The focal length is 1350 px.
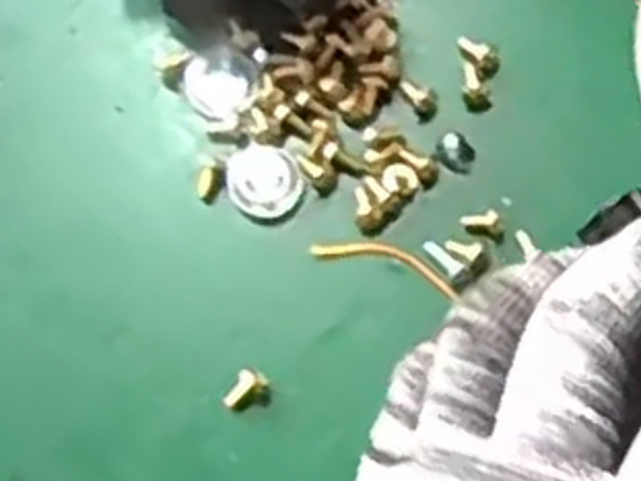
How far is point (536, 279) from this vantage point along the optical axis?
25.1 centimetres

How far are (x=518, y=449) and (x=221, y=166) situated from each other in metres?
0.14

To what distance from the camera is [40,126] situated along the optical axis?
0.35 m

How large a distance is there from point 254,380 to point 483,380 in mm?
100

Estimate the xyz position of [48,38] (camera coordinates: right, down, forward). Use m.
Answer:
(-0.070, -0.052, 0.360)

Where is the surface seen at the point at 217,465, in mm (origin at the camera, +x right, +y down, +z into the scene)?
(-25, 55, 329)

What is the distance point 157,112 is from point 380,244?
6.7 cm

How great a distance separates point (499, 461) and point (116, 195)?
15.2 centimetres

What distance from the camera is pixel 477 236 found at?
336mm

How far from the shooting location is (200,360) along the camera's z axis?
0.34 meters

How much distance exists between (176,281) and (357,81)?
0.224 ft

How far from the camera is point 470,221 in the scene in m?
0.34

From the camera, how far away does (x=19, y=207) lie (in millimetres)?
350

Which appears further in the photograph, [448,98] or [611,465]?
[448,98]

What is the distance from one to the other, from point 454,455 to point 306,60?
0.462 feet

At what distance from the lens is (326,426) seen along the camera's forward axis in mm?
332

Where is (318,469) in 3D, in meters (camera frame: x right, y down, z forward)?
(-0.001, 0.056, 0.330)

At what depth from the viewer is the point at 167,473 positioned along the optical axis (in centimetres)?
33.0

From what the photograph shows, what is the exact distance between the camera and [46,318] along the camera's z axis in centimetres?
34.3

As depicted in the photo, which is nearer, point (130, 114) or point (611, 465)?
point (611, 465)
